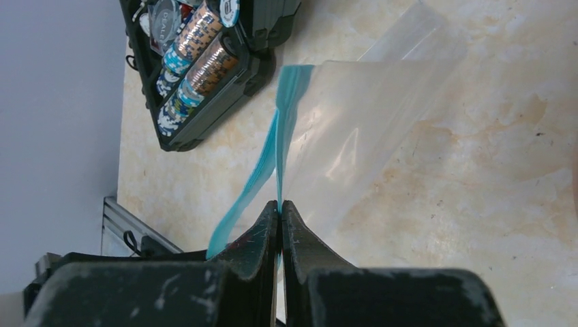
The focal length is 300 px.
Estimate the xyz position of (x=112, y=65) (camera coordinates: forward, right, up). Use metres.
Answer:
(0.643, -0.389, 0.222)

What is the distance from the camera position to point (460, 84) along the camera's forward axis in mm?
234

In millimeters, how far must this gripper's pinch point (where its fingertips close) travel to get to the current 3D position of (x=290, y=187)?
169

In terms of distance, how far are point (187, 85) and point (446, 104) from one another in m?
0.276

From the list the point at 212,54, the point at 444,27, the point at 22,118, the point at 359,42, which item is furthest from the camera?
the point at 22,118

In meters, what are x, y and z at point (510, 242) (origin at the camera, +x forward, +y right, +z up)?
(0.216, 0.164, -0.057)

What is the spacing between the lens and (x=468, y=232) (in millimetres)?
233

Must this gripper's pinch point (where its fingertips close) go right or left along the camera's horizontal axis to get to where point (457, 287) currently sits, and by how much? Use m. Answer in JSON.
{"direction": "right", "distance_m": 0.023}

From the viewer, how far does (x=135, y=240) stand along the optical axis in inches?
23.19

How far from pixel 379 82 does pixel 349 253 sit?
17.1 cm

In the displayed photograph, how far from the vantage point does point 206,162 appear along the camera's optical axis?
444mm

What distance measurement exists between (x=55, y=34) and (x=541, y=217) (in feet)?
2.537

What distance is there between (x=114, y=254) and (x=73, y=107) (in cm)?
33.2

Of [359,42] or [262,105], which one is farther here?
[262,105]

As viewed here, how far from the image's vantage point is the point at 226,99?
0.353m

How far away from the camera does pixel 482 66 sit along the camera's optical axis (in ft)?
0.736

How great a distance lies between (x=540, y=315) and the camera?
20.7 cm

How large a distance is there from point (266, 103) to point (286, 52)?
0.064 meters

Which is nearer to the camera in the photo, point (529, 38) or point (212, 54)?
point (529, 38)

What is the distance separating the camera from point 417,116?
10.01 inches

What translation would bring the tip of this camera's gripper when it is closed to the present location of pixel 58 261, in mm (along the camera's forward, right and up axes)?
(9, -121, -32)

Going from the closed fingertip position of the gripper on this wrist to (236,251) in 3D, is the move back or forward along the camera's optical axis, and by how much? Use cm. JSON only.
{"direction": "back", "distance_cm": 6.4}

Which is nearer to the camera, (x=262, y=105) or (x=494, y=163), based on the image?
(x=494, y=163)

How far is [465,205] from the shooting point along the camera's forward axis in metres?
0.234

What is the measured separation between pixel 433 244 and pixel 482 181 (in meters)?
0.065

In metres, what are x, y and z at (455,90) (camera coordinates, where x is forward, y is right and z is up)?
(0.236, 0.134, 0.061)

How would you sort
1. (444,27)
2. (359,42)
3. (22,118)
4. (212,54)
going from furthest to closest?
(22,118), (212,54), (359,42), (444,27)
